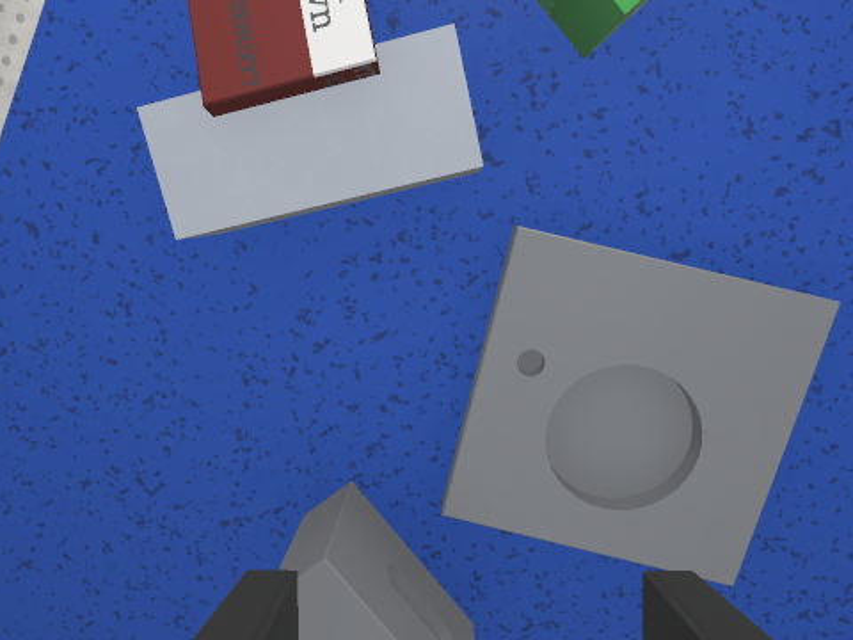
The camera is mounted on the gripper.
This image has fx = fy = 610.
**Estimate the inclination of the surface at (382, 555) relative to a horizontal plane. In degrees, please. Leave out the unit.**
90

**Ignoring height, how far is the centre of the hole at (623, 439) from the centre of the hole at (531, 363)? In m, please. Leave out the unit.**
0.04

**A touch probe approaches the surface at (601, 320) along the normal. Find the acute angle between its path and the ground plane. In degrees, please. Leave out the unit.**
90

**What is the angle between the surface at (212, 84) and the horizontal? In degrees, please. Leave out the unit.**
19

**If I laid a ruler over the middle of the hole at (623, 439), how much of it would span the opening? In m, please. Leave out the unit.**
0.05

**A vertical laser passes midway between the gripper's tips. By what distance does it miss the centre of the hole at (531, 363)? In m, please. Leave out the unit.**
0.04

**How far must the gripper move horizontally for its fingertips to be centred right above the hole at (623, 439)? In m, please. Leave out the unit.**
0.05

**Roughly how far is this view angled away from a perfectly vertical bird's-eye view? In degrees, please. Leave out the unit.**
11

